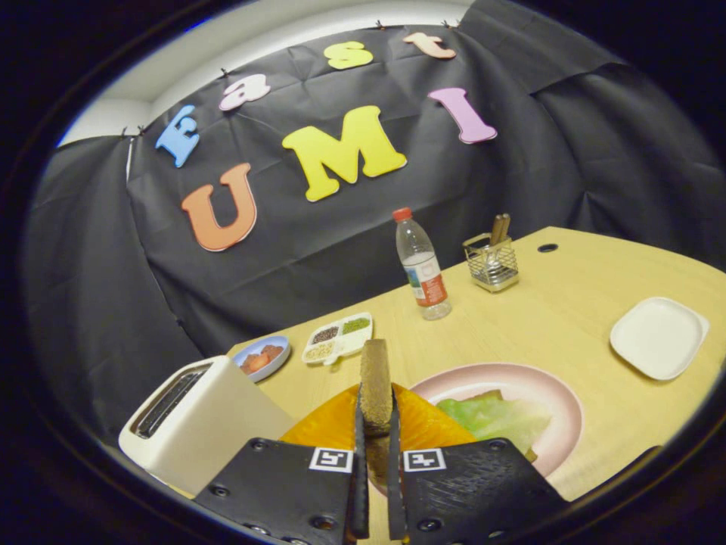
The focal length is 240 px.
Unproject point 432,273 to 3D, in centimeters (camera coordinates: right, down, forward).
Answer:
(11.9, 0.2, 41.0)

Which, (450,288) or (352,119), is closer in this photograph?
(450,288)

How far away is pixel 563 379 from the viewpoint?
174 mm

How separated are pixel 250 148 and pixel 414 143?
58.3cm

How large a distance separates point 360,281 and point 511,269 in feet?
1.61

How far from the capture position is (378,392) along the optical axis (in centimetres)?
11.0

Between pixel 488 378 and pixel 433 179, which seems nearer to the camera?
pixel 488 378

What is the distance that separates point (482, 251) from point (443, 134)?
589 millimetres

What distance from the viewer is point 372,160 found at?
72.9cm

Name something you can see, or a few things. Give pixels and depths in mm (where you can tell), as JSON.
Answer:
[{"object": "pink plate", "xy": [561, 402], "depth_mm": 128}, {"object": "water bottle", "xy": [423, 266]}, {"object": "wire holder", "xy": [491, 261]}, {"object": "toaster", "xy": [199, 421]}, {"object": "divided dish", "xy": [338, 337], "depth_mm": 492}, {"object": "table", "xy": [575, 288], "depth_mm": 310}]

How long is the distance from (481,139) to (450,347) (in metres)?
0.83

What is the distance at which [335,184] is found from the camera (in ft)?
2.44

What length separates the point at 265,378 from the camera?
450 mm

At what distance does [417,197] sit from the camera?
0.75 m

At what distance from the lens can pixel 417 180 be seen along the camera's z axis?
0.74 m

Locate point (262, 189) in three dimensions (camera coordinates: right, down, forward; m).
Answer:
(-0.351, -0.322, 0.737)

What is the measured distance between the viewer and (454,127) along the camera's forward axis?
26.79 inches

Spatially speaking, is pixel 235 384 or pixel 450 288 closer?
pixel 235 384
